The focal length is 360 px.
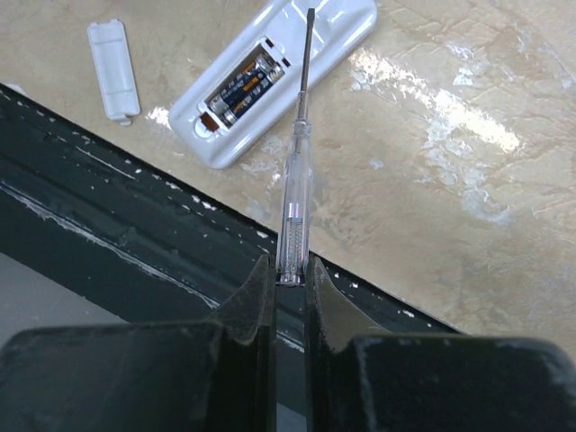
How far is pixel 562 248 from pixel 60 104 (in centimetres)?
33.9

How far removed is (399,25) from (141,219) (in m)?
0.202

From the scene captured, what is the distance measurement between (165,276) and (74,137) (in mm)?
111

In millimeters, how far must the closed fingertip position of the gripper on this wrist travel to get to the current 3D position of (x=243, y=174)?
101

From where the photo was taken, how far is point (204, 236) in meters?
0.241

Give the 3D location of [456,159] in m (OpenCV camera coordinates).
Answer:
(0.099, -0.038, 0.215)

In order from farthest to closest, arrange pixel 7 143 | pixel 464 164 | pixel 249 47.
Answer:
pixel 7 143, pixel 464 164, pixel 249 47

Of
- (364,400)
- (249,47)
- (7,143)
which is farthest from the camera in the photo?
(7,143)

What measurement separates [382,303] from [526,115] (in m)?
0.145

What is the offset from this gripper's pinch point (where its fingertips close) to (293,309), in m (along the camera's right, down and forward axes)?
(0.001, 0.043, 0.097)

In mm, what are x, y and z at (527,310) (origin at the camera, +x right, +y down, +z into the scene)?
(156, 60, 235)

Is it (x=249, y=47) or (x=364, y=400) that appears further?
(x=249, y=47)

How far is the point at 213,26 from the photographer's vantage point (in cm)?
21.0

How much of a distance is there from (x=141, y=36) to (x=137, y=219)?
0.116 meters

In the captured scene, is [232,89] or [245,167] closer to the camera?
[232,89]

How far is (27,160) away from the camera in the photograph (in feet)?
0.787

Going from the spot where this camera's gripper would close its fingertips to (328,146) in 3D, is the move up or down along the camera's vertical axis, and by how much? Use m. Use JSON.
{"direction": "up", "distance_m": 0.065}

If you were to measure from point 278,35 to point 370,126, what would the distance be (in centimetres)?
7.4

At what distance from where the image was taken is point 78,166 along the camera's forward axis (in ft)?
0.780

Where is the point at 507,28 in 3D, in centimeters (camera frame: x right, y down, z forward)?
(11.8, -10.8, 19.5)

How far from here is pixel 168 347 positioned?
3.3 cm

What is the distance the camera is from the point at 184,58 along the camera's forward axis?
0.217 meters

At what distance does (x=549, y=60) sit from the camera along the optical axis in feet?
0.646

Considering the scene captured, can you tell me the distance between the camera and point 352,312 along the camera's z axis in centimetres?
8.7

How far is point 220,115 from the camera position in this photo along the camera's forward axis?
0.671 ft

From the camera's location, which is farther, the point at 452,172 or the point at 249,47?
the point at 452,172

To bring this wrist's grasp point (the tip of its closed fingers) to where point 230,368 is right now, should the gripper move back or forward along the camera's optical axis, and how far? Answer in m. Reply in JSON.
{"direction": "back", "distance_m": 0.106}
